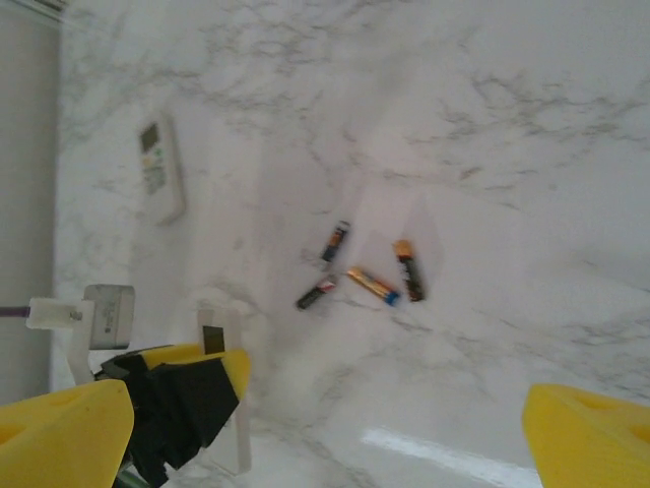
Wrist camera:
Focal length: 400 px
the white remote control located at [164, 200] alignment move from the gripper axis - Left: 18 centimetres and down: 7 centimetres.
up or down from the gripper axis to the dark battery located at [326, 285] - Down.
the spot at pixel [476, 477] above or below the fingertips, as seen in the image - Below.
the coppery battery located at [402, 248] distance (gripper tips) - 19 centimetres.
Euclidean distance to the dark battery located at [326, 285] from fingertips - 22 centimetres.
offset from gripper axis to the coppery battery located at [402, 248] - Right: 5 centimetres and down: 4 centimetres.
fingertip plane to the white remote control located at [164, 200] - 35 centimetres.
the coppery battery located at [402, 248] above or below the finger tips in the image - Above.
